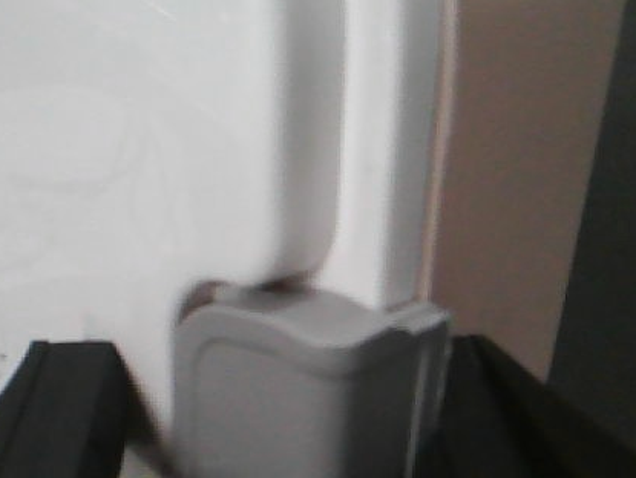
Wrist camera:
depth at the bin at pixel (98,72) (inches): 4
more distant of the surface at (416,57) / the surface at (489,250): surface at (489,250)
the surface at (512,313)–the surface at (143,98) distance (inches): 2
the surface at (227,46) ↔ the bin at pixel (98,72) distance (inches): 1
the surface at (489,250)–the surface at (114,166) distance (inches): 2
